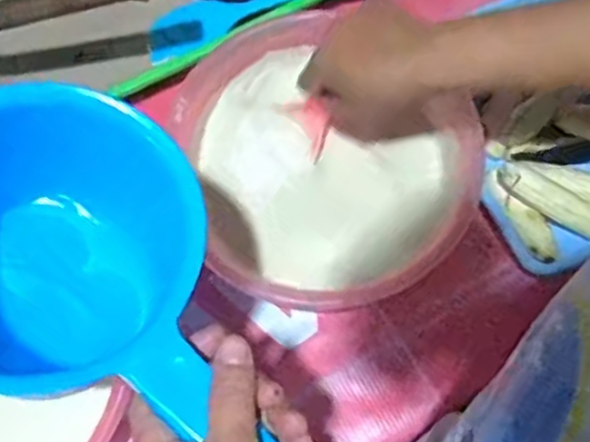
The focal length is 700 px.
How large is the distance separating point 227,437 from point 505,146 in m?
0.391

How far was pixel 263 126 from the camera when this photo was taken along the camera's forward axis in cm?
57.1

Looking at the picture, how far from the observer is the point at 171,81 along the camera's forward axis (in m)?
0.635

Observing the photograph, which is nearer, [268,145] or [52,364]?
[52,364]

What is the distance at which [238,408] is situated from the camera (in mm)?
285

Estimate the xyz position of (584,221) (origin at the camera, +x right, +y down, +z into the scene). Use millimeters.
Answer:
(226, 0, 538)

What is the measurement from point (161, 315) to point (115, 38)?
0.424 m

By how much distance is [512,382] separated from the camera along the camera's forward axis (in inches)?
11.07

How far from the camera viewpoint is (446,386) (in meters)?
0.534

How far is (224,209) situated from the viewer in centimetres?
56.6

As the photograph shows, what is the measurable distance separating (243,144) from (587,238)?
28.5 centimetres

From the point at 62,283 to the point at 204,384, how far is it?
8.0 cm

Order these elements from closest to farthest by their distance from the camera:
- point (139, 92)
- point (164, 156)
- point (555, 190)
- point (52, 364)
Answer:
point (52, 364) < point (164, 156) < point (555, 190) < point (139, 92)

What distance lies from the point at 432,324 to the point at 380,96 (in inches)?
7.78

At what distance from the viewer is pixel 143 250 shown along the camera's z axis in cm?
33.4

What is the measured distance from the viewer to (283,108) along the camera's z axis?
1.877 feet

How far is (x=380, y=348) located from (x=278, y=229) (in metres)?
0.125

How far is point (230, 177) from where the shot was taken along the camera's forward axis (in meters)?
0.568

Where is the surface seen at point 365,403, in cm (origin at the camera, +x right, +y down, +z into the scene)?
(5.4, 13.8, 53.5)

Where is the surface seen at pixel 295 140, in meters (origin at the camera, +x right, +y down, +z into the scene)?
(0.000, -0.068, 0.577)

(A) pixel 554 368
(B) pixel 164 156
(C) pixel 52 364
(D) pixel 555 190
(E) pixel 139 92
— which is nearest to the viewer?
(A) pixel 554 368

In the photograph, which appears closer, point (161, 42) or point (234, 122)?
point (234, 122)

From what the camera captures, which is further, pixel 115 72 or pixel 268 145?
pixel 115 72
